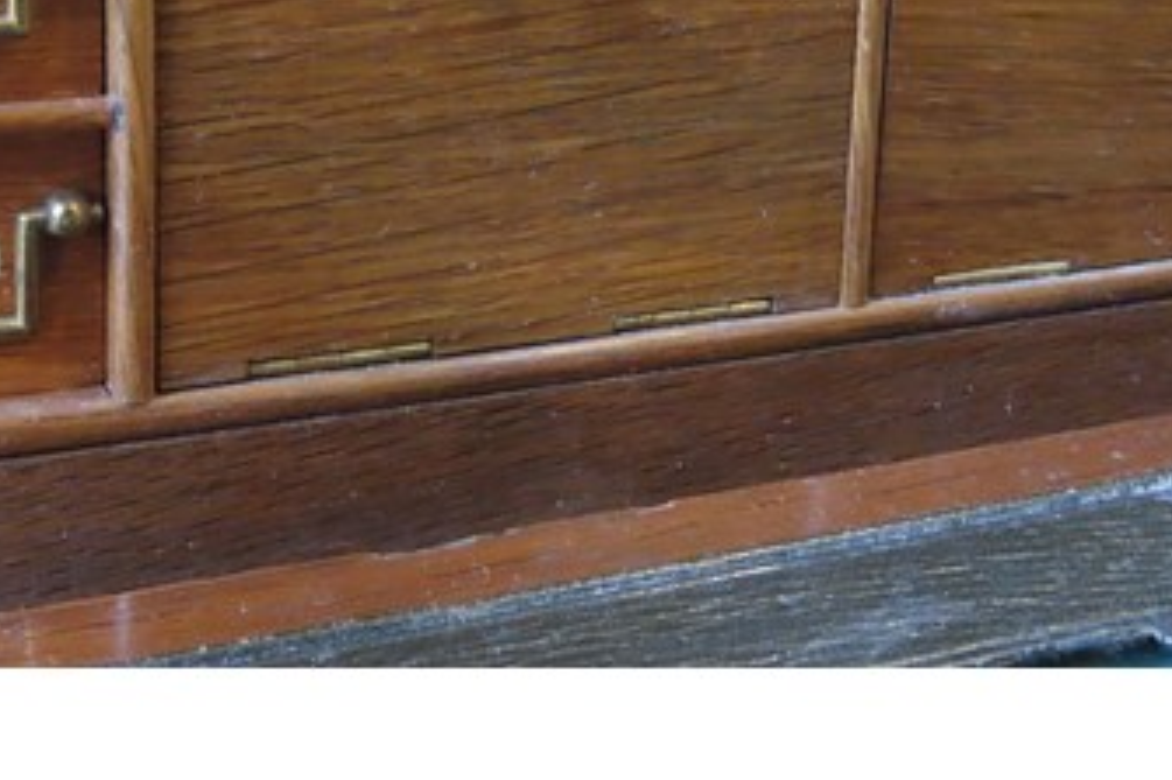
**Tell me the distance from the camera to the brass hinge located at <337, 358>. Give it in inches. Just the number.**
16.4

**I want to know how far the spot at <970, 92> is from the camera. Give it in inches. Just the number.**
17.5

**If I'm looking through this camera, how far away is the spot at <613, 473> (inches)? Just the number.**
17.1

**what's the real distance the brass hinge located at <337, 358> to the spot at <337, 117>
Give it in inches. Just the number.**
1.5

**Is the spot at <610, 33> out past 7.2 in from the camera? (Y/N)**
Y.

**Roughly how far is the spot at <970, 92> from the spot at <610, 33> in the actual scene (inches)? Just the number.**
2.7

